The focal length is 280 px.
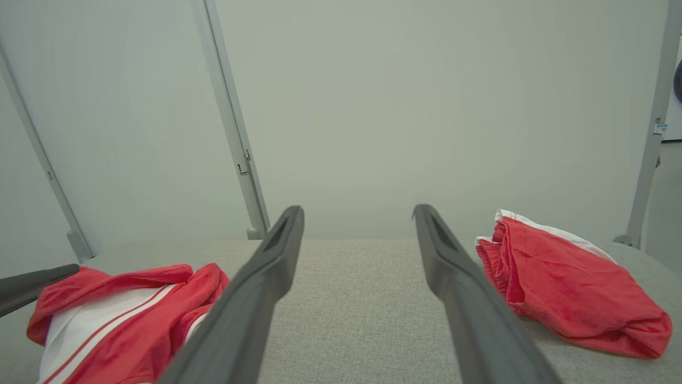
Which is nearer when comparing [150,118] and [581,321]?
[581,321]

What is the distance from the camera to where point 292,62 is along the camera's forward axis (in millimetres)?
678

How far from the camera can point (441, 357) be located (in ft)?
0.799

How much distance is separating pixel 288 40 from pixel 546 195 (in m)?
0.674

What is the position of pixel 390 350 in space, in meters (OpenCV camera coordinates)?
(0.046, 0.146, 0.258)

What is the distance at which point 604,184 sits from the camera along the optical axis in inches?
21.49

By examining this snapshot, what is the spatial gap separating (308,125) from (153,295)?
1.684 ft

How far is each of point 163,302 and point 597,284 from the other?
0.417m

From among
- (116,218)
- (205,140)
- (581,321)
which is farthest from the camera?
(116,218)

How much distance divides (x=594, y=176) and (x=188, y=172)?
103.8 centimetres

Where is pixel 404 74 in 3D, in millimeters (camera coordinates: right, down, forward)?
(137, -252, 604)

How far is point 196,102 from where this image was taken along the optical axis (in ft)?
2.593

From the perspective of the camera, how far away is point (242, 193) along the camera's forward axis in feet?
2.793

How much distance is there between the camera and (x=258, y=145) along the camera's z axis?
78.9 centimetres

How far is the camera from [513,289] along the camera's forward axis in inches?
10.01

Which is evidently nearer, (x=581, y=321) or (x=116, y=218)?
(x=581, y=321)

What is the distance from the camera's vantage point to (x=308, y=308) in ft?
1.071

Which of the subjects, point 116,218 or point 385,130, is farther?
point 116,218

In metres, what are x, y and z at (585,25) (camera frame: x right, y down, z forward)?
(0.435, -0.296, 0.470)

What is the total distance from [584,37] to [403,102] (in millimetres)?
342

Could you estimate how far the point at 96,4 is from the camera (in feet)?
2.539

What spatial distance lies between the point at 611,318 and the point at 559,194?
1.466ft

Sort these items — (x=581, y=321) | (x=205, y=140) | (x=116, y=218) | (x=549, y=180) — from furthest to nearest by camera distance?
(x=116, y=218) → (x=205, y=140) → (x=549, y=180) → (x=581, y=321)
